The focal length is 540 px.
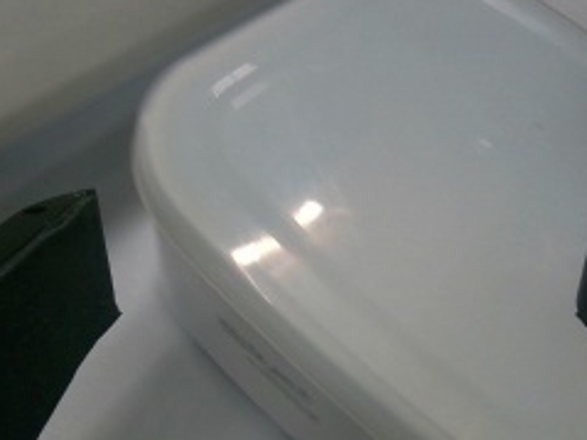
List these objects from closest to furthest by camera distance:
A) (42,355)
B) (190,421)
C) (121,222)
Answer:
(42,355), (190,421), (121,222)

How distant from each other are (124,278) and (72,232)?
6.9cm

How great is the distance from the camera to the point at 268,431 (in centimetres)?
13.6

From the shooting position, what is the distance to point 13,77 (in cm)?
16.3

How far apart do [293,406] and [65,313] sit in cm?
7.5

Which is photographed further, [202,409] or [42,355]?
[202,409]

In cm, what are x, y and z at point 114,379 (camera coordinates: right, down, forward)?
(-4.5, 4.0, 13.4)

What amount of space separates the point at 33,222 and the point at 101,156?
0.093 metres

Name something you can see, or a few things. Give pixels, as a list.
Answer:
- box (404,180)

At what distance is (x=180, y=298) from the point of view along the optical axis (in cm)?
15.0

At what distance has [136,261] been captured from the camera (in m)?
0.153

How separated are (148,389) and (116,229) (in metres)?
0.048

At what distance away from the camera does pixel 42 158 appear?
0.539 ft

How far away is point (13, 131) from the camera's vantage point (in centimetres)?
16.5

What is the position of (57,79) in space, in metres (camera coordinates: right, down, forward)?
(-0.074, -0.044, 0.170)

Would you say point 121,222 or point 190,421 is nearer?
point 190,421

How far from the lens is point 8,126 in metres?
0.162

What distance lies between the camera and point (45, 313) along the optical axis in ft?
0.254
